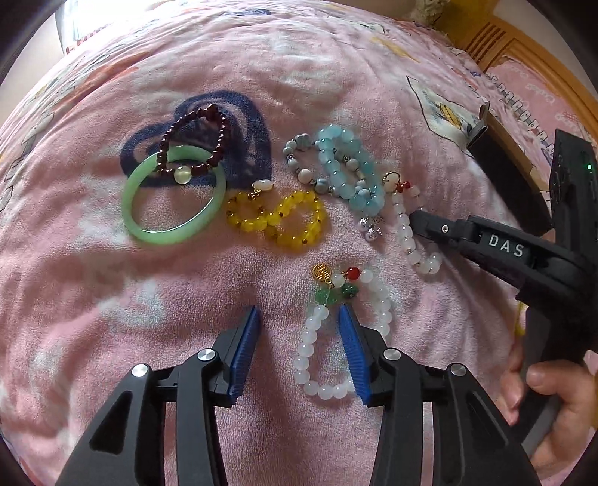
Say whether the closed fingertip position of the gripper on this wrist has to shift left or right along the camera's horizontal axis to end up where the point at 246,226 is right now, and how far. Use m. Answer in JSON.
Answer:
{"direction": "left", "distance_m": 0.029}

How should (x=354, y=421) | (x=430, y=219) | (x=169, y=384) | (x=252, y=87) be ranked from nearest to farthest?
(x=169, y=384)
(x=354, y=421)
(x=430, y=219)
(x=252, y=87)

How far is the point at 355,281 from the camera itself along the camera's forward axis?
131mm

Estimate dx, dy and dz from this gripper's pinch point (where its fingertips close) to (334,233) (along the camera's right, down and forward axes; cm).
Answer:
(2.3, -5.0, 1.1)

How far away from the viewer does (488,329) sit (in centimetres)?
13.2

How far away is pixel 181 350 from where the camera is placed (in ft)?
0.322

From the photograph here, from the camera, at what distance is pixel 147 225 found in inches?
4.72

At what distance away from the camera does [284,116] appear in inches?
6.42

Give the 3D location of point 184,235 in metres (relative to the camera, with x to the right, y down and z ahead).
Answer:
(-0.065, -0.013, 0.121)

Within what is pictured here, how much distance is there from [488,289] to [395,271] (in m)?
0.102

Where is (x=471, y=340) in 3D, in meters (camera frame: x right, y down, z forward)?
(0.130, 0.061, 0.127)

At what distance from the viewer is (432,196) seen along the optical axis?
164 mm

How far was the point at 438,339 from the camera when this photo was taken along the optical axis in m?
0.124

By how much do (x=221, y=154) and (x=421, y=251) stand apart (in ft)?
0.500

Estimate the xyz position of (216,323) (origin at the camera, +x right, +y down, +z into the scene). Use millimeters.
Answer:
(-41, 34, 108)

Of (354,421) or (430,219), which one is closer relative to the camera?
(354,421)

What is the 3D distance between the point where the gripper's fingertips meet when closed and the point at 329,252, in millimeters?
42

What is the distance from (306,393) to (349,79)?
0.284 meters

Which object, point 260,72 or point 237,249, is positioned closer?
point 237,249

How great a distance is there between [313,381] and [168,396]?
0.070 metres

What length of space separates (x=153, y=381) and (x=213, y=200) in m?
0.104

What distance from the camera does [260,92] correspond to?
164 mm

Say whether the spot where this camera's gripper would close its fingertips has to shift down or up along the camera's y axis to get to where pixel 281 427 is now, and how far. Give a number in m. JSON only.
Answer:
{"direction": "down", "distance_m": 0.051}

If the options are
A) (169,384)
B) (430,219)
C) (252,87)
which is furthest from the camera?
(252,87)

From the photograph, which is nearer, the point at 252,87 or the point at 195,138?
the point at 195,138

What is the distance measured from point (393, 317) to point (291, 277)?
66 millimetres

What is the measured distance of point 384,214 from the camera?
15.5cm
